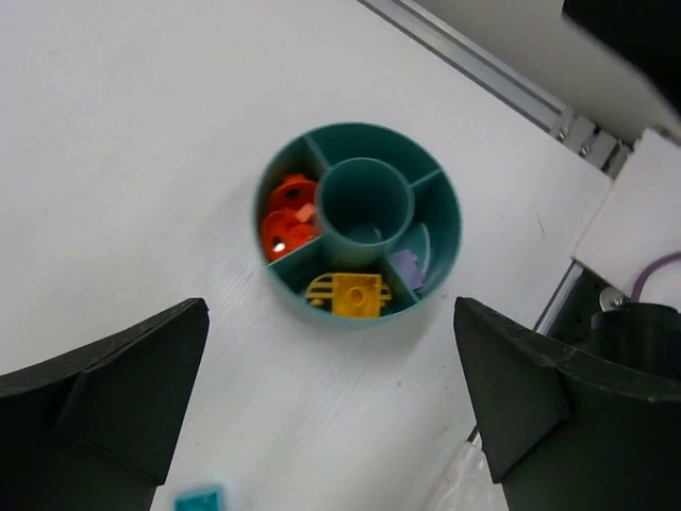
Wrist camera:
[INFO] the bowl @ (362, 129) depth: 31.9 centimetres
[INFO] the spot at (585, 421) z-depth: 6.9 centimetres
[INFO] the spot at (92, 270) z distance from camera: 35.1 centimetres
